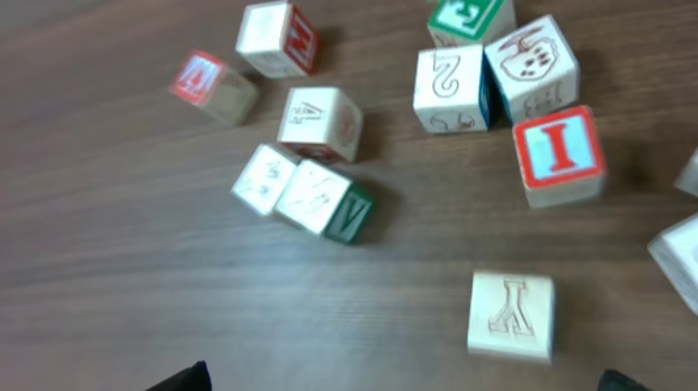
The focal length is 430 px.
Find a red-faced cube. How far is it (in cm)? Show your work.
Pixel: (555, 139)
Opposite edges: (522, 168), (600, 148)
Span in the image = √((600 - 522)² + (168 - 148)²) = 81 px
Actual span ≈ 3.0 cm
Depth = focal length · actual span / span in the image = 430 · 3.0 / 81 = 15.9 cm
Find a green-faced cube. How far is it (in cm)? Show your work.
Pixel: (322, 202)
Opposite edges: (289, 183), (364, 224)
Span in the image = √((364 - 289)² + (224 - 183)²) = 85 px
Actual span ≈ 4.3 cm
Depth = focal length · actual span / span in the image = 430 · 4.3 / 85 = 21.8 cm
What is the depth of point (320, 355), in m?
0.218
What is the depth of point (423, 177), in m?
0.218
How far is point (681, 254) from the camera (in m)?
0.145
